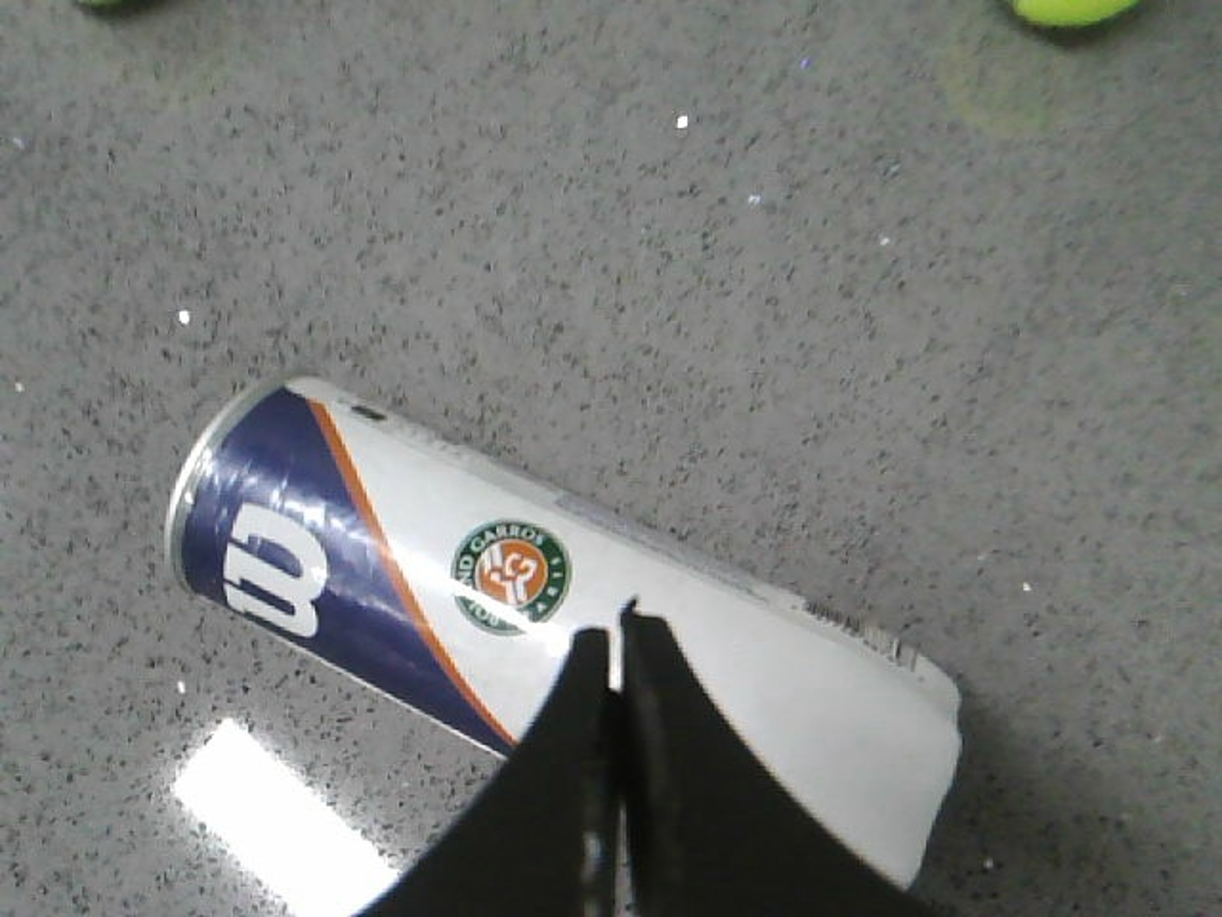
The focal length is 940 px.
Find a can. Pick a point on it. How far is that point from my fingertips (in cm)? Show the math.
Where the fingertips would meet: at (629, 694), depth ≈ 11.7 cm
Can: at (401, 554), depth ≈ 23.6 cm
Ahead = object depth − fingertip depth = 23.6 − 11.7 = 11.9 cm
Right of the fingertips ≈ -5.4 cm
Down from the fingertips ≈ -0.2 cm
Total distance = √(ahead² + right² + down²) = √(11.9² + (-5.4)² + (-0.2)²) = 13.1 cm
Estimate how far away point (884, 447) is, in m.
0.325
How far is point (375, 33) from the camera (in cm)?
41.0
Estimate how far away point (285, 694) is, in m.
0.301
